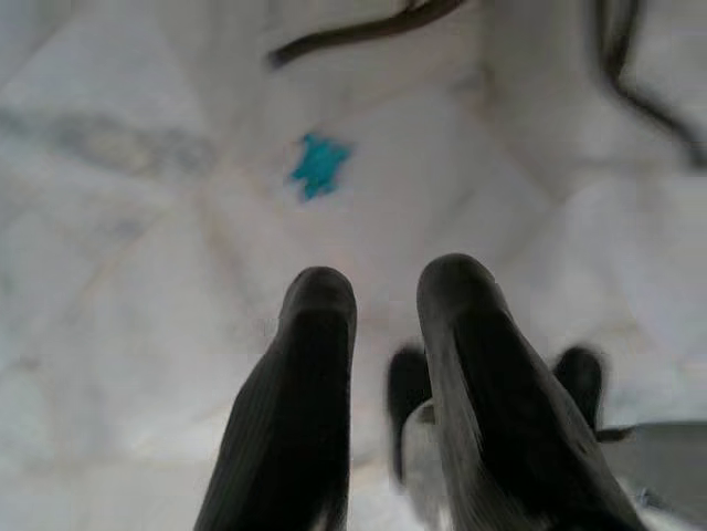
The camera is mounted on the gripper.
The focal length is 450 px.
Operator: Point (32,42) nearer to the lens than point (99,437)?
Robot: nope
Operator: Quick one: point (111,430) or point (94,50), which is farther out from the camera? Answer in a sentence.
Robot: In this photo, of point (94,50) and point (111,430), the more distant one is point (94,50).
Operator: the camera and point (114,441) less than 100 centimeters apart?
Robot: yep
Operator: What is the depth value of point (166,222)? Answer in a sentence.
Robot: The estimated depth of point (166,222) from the camera is 65.7 centimeters.
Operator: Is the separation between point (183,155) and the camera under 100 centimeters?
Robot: yep
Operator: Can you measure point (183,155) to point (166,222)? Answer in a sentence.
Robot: The estimated distance from point (166,222) to point (183,155) is 10.2 centimeters.
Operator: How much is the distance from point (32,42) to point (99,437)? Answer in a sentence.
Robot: The vector from point (32,42) to point (99,437) has a length of 68.7 centimeters.
